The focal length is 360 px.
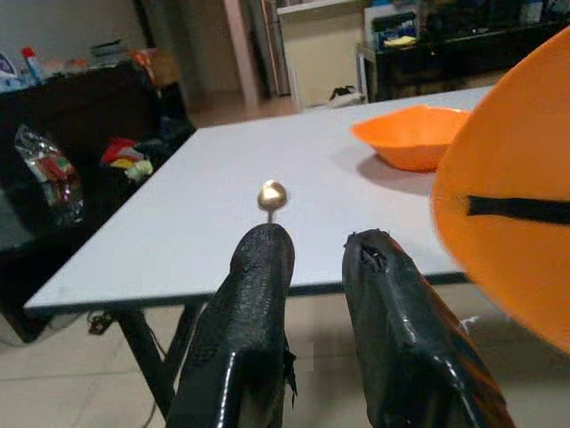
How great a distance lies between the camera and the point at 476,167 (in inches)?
10.16

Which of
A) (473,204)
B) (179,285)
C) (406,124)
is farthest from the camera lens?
(406,124)

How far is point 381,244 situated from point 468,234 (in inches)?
8.29

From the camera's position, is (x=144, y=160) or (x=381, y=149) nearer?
(x=381, y=149)

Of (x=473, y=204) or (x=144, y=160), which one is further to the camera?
(x=144, y=160)

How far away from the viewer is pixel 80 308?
0.369m

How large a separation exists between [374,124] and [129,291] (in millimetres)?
423

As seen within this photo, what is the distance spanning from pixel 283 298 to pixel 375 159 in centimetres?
52.5

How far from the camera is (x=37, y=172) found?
1.430 meters

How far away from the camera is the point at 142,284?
1.248ft

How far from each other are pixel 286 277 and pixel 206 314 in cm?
2.1

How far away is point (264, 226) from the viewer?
3.82 inches

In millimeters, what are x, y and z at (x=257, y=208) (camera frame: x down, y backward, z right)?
(-7, -484, -46)

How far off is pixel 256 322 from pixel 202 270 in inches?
13.31

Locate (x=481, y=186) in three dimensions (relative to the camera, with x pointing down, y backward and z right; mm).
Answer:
(-19, -261, 134)

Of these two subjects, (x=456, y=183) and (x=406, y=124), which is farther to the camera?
(x=406, y=124)

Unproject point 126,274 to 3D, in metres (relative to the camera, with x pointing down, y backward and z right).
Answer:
(0.067, -0.404, -0.185)

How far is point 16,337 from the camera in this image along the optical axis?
1.175 m

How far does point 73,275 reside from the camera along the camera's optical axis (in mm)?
416

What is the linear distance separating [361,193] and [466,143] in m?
0.231

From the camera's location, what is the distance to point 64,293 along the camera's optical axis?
38.9 centimetres

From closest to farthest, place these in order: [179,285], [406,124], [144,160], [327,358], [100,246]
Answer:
[179,285] < [100,246] < [406,124] < [327,358] < [144,160]

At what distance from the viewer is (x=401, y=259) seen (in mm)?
76
